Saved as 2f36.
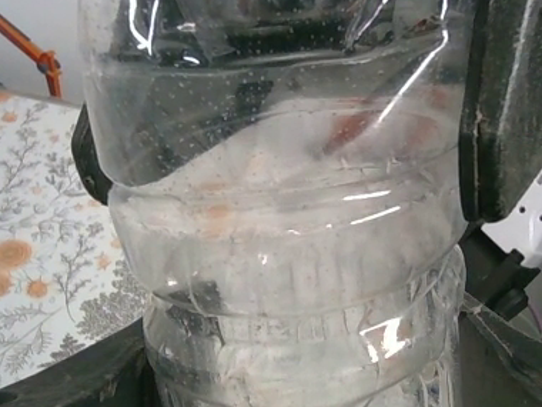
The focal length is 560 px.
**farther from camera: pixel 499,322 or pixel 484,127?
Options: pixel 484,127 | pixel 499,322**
pixel 499,322

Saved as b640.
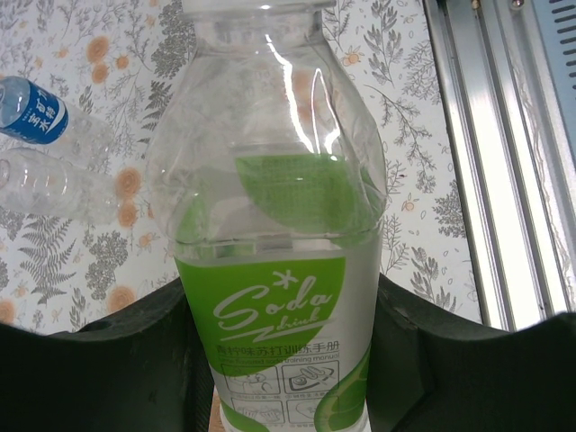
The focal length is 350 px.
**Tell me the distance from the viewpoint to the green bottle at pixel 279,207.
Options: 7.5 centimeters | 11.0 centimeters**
7.5 centimeters

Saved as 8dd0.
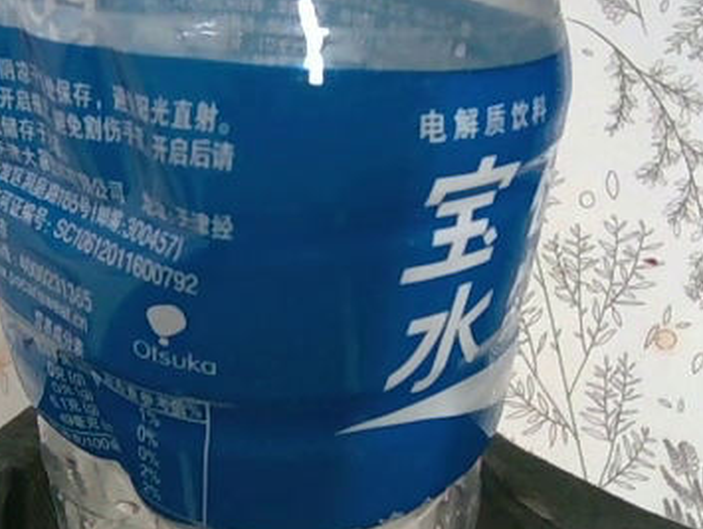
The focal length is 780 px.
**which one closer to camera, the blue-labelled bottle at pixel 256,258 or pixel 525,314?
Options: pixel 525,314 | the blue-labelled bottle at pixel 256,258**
the blue-labelled bottle at pixel 256,258

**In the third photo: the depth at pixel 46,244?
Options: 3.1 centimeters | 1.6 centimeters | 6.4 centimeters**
6.4 centimeters

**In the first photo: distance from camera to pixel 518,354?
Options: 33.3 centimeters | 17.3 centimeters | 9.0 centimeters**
9.0 centimeters

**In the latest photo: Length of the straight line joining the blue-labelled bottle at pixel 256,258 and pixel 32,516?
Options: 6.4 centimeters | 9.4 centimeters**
6.4 centimeters

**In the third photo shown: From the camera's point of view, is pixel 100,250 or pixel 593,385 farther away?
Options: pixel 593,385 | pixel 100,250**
pixel 593,385

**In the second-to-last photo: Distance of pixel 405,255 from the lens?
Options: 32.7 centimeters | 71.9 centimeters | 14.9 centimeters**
32.7 centimeters

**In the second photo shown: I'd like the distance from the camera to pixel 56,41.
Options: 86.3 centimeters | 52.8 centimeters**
52.8 centimeters

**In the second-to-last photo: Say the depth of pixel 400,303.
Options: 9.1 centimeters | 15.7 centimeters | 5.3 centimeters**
9.1 centimeters

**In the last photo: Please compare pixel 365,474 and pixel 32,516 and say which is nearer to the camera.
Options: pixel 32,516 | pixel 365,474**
pixel 365,474

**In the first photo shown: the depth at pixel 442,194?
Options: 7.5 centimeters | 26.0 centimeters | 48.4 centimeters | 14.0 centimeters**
7.5 centimeters

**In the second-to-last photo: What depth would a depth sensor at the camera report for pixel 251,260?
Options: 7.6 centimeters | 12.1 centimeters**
7.6 centimeters

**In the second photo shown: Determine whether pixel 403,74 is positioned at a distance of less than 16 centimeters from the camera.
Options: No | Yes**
No

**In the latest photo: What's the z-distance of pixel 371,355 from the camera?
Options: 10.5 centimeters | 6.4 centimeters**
6.4 centimeters

